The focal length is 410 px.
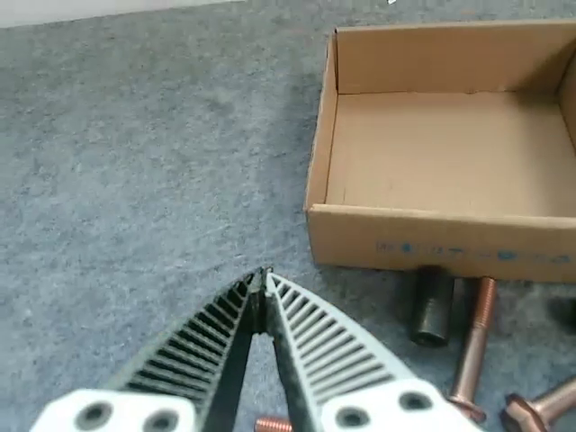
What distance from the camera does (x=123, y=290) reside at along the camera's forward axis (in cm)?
23.0

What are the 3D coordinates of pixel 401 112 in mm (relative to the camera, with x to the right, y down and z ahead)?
(79, -72, 282)

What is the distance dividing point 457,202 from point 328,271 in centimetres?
8.5

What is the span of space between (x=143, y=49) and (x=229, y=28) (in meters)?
0.081

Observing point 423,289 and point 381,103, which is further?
point 381,103

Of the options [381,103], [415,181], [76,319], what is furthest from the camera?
[381,103]

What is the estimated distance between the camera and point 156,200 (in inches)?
10.48

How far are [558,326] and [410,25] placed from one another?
0.192 meters

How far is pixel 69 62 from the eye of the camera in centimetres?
37.8

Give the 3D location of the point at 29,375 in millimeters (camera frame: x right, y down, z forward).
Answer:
(-132, 81, 207)

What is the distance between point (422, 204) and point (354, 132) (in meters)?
0.072

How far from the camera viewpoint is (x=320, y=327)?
10.1cm

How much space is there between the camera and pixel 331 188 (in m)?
0.250

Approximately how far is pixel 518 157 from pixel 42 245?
0.299 meters

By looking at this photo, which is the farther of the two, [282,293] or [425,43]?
[425,43]

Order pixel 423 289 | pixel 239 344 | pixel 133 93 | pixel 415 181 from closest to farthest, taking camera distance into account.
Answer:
1. pixel 239 344
2. pixel 423 289
3. pixel 415 181
4. pixel 133 93

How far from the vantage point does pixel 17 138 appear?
32.3 cm

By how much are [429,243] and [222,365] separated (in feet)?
0.430

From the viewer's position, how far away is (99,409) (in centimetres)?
7.3

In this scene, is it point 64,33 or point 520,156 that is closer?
point 520,156

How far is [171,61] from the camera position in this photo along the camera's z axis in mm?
357

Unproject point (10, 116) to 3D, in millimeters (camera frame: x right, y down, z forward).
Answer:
(-233, -84, 341)

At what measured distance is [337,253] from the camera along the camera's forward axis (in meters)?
0.211
